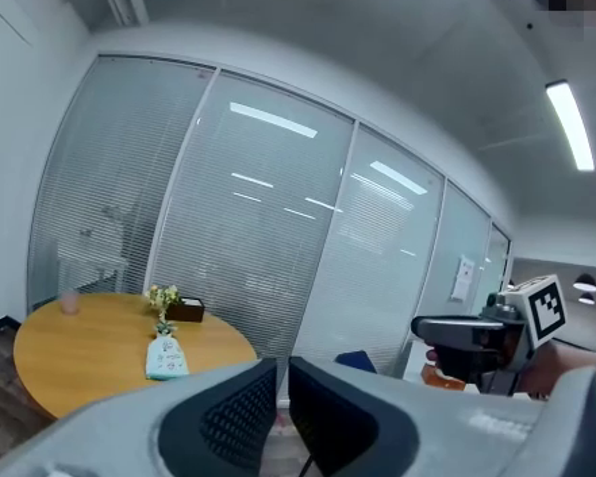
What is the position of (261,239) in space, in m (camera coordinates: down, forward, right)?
(0.007, 1.402, -0.254)

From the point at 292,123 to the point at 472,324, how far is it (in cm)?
163.3

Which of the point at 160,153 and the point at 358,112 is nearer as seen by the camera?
the point at 160,153

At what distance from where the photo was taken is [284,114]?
57.00 inches

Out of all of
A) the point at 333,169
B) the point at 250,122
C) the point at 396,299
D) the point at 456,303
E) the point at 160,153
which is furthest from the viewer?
the point at 456,303

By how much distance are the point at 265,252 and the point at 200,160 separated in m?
0.778

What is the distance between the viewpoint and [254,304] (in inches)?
54.60

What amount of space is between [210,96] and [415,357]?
2562 mm

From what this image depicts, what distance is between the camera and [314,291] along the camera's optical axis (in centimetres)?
152.6

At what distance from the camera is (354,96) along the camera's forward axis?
5.368 feet

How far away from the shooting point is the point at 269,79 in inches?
54.50

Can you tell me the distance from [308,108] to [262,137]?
0.466m

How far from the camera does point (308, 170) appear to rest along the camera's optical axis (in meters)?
1.505

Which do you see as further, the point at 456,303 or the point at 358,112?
the point at 456,303

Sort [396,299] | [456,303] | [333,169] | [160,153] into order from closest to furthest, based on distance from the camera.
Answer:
1. [160,153]
2. [333,169]
3. [396,299]
4. [456,303]

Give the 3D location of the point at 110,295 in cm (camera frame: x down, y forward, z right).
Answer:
(30.5, 89.9, -110.2)

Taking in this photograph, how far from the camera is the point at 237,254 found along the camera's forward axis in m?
1.351

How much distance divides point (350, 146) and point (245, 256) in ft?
3.984

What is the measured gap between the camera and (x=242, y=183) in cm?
136.0

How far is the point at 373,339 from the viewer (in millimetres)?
1719

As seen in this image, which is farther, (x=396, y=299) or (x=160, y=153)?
(x=396, y=299)

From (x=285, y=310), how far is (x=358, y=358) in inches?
24.74

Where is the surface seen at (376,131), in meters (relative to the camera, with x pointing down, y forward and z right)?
(-0.971, 1.690, 0.700)
